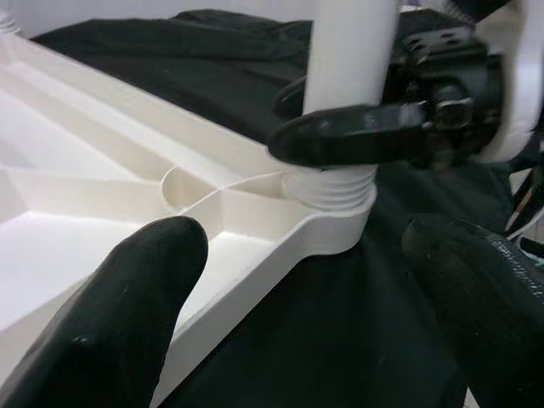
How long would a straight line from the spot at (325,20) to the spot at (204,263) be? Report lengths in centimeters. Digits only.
10.2
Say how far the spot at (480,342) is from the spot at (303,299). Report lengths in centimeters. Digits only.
11.9
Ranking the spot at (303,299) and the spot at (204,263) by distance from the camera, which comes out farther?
spot at (303,299)
